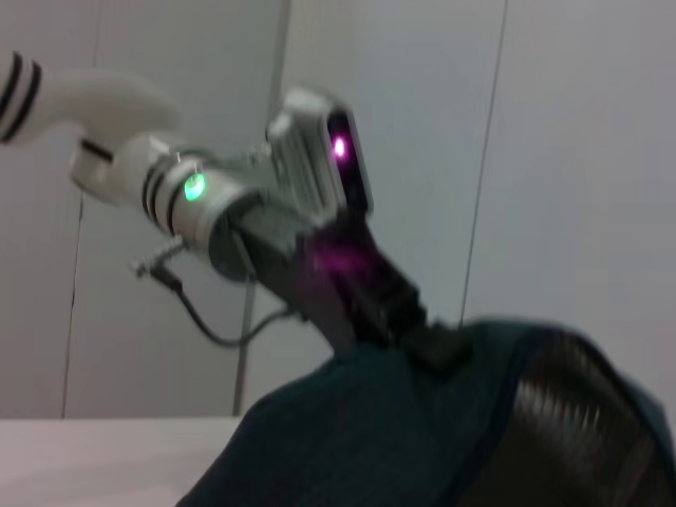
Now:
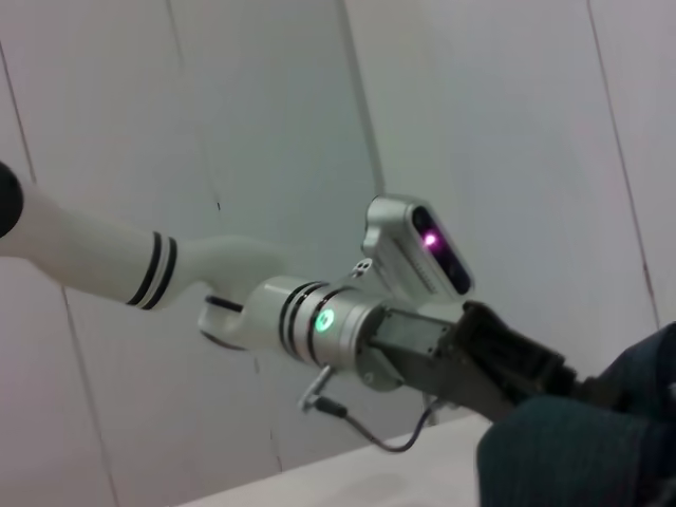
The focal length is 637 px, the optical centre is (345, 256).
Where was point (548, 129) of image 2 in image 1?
[425, 173]
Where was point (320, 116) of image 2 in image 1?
[226, 74]
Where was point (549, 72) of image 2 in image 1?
[444, 120]
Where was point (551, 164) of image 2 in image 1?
[417, 206]
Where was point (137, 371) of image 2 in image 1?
out of view
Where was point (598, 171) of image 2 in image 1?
[453, 229]
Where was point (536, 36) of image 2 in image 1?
[444, 81]
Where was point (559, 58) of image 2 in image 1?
[456, 111]
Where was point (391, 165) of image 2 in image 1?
hidden
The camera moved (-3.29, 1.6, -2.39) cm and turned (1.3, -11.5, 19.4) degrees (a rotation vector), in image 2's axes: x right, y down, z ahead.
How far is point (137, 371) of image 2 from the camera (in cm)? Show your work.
Match in image 1: out of view, so can't triangulate
Estimated depth: about 134.9 cm
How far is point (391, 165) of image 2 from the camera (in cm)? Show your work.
Match in image 1: hidden, so can't triangulate
Estimated depth: about 130.8 cm
